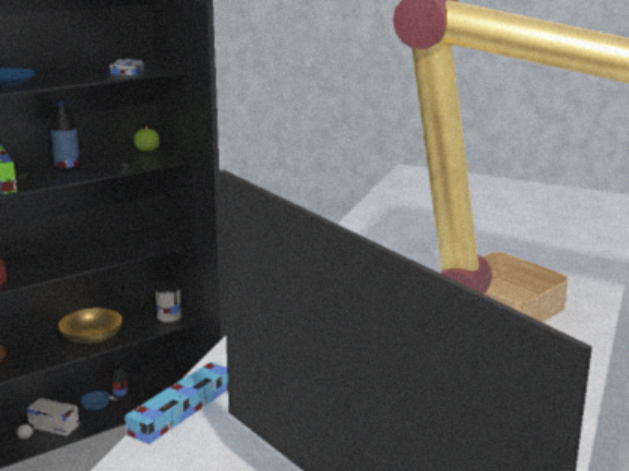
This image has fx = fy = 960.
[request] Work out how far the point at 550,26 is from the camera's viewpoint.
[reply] 1.5 m
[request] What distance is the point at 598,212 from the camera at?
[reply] 2.4 m
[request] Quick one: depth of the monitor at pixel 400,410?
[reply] 1.1 m
